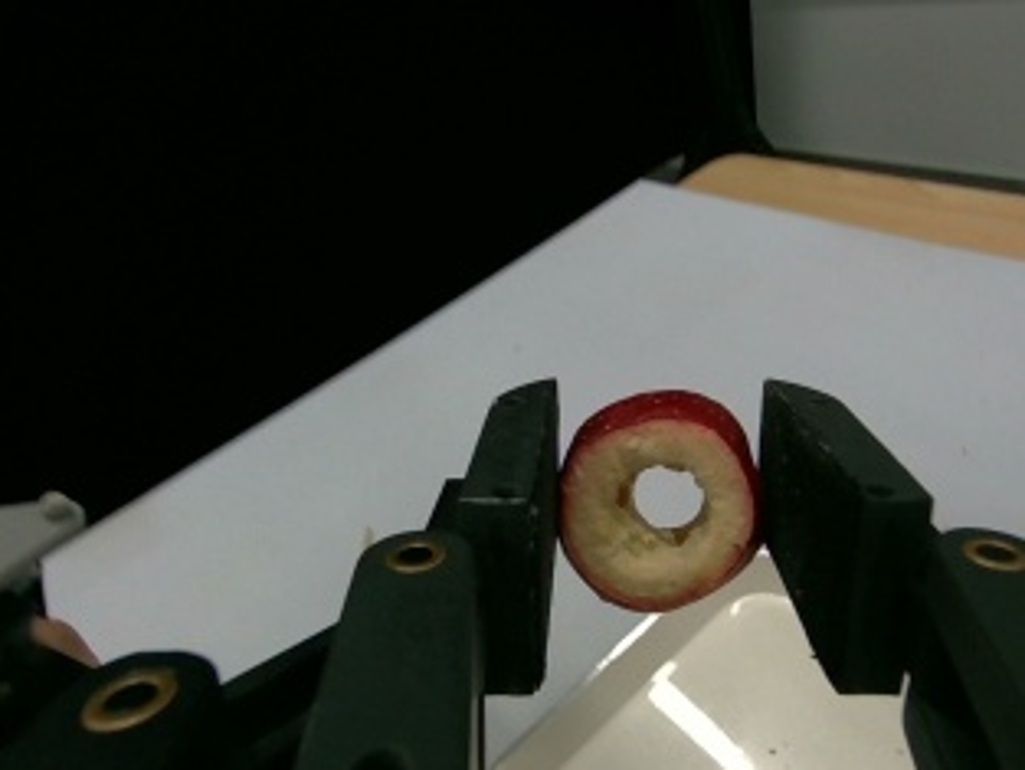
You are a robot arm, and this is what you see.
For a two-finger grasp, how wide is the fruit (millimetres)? Roughly 24mm.
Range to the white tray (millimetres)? Roughly 243mm.
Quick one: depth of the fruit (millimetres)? Roughly 84mm.
